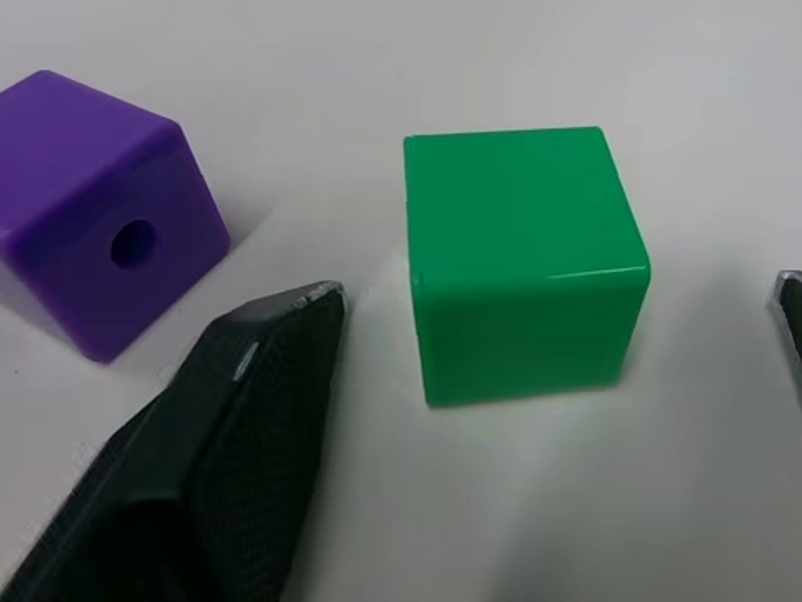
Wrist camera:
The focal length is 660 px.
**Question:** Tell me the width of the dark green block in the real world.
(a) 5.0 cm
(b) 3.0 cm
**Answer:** b

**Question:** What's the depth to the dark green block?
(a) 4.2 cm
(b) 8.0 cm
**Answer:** b

